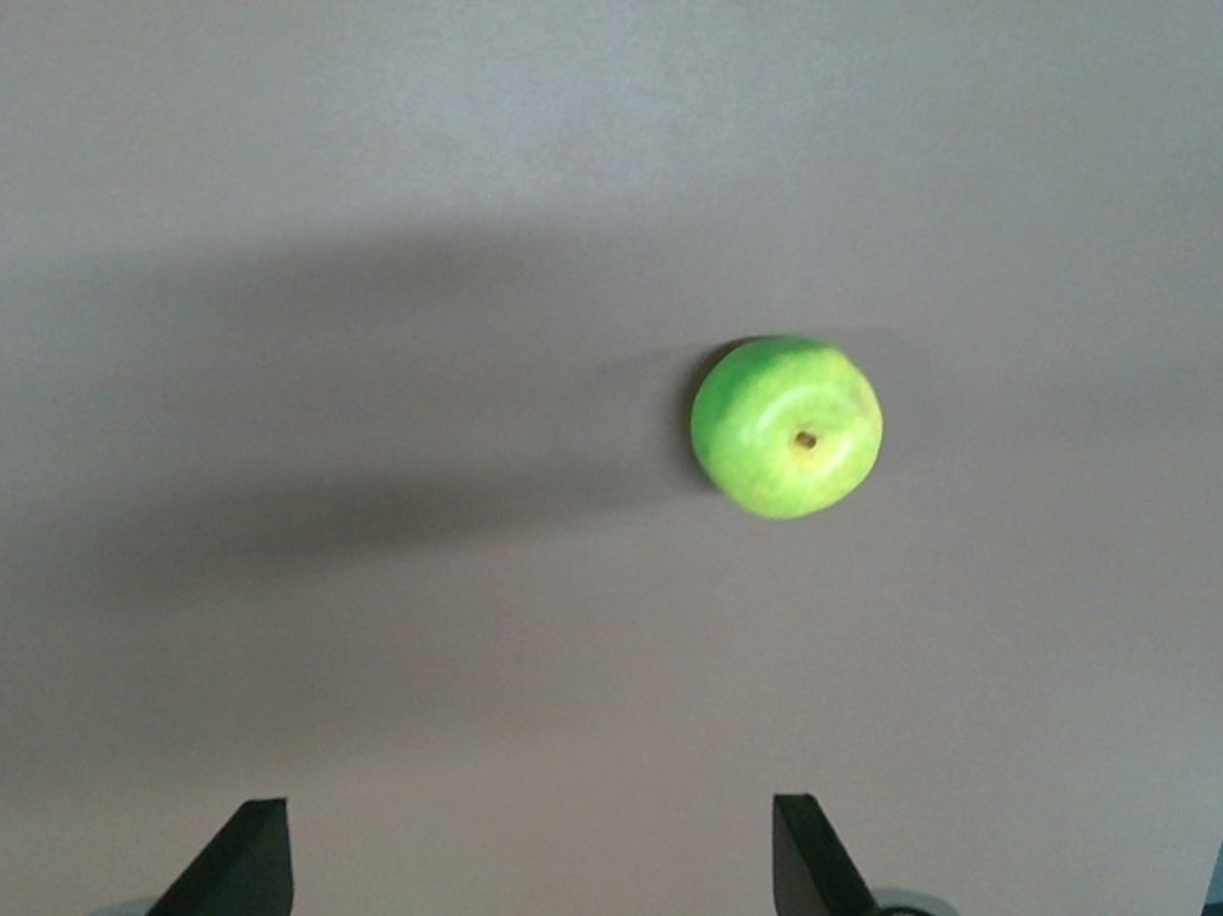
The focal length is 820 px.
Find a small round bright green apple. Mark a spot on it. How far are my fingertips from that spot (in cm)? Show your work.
Where the fingertips would meet: at (531, 811), depth ≈ 16.4 cm
Small round bright green apple: at (785, 423), depth ≈ 34.4 cm
Ahead = object depth − fingertip depth = 34.4 − 16.4 = 18.0 cm
Right of the fingertips ≈ 9.4 cm
Down from the fingertips ≈ -9.7 cm
Straight-line distance = √(ahead² + right² + down²) = √(18.0² + 9.4² + (-9.7)²) = 22.5 cm
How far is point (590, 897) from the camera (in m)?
0.519
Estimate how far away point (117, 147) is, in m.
0.339
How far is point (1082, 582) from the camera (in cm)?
46.8
